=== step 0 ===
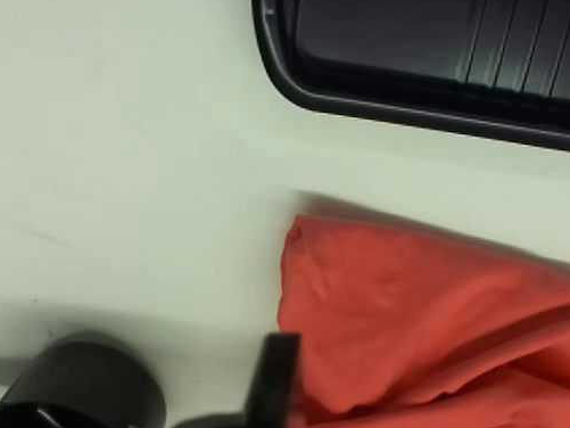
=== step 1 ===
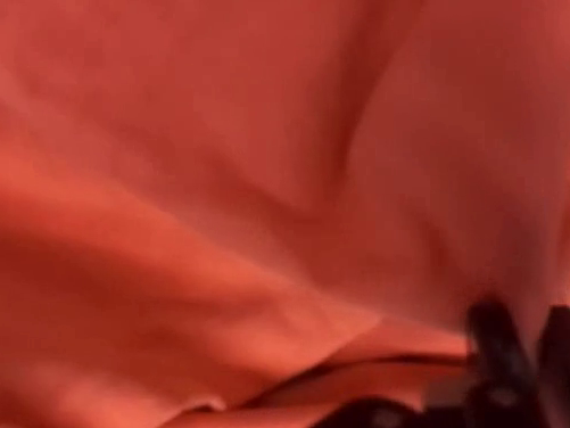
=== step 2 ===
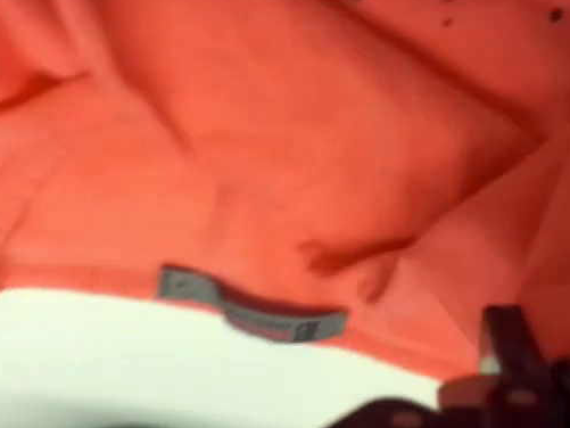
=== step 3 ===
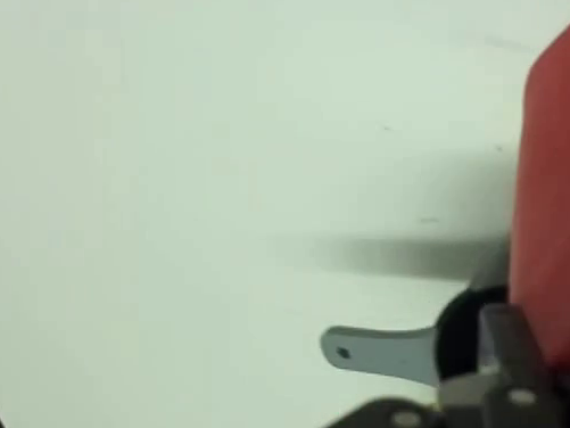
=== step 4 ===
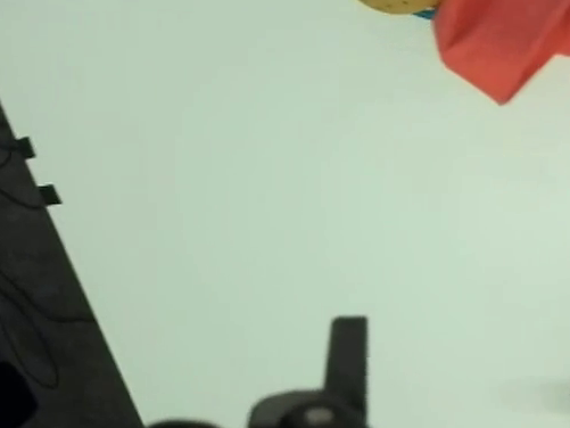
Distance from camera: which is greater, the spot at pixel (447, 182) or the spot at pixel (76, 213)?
The spot at pixel (76, 213).
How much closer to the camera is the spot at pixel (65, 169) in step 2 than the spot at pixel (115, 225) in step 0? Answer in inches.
12.3 inches.
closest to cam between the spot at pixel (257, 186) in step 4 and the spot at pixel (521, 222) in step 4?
The spot at pixel (521, 222) in step 4.
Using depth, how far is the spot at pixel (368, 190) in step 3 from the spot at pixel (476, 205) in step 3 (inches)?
2.5 inches.
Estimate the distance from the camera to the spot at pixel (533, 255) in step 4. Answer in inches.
18.8 inches.
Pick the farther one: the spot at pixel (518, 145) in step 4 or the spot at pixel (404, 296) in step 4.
The spot at pixel (404, 296) in step 4.
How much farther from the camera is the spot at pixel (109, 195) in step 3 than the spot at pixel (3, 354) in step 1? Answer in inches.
15.6 inches.
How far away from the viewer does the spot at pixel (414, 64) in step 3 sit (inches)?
15.9 inches.
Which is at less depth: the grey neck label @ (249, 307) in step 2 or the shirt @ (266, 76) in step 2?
The shirt.
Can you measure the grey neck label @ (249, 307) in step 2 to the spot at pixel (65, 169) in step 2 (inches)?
3.0 inches.
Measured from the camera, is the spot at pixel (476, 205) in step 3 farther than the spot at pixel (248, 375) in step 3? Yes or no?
No.
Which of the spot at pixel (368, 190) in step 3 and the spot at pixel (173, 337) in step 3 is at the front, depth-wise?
The spot at pixel (368, 190) in step 3.
